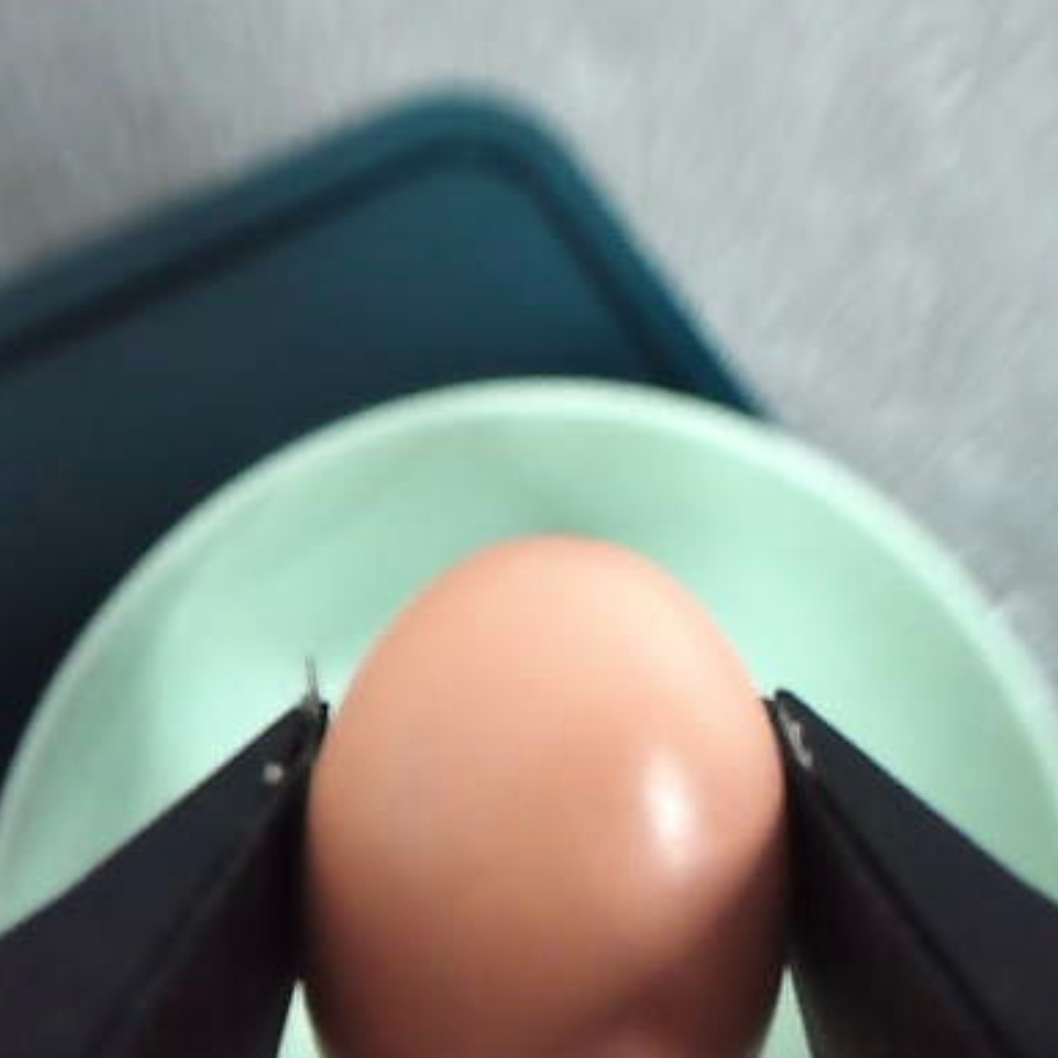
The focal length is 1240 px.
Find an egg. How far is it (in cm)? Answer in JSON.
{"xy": [548, 834], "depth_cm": 9.5}
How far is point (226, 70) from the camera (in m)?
0.254
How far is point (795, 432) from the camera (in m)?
0.246
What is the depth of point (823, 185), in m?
0.267
